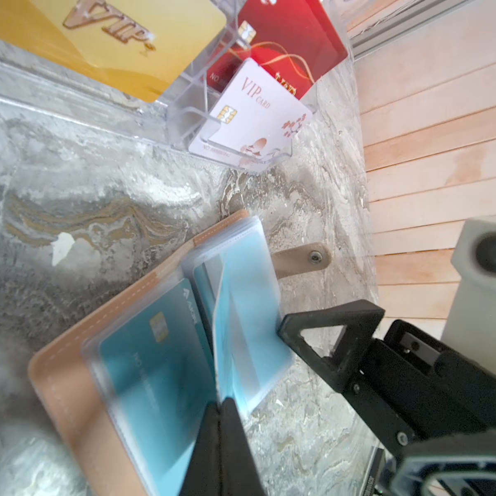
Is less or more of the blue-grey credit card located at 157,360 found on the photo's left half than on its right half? More
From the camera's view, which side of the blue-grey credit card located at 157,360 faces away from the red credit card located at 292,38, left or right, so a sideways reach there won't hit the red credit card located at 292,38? Left
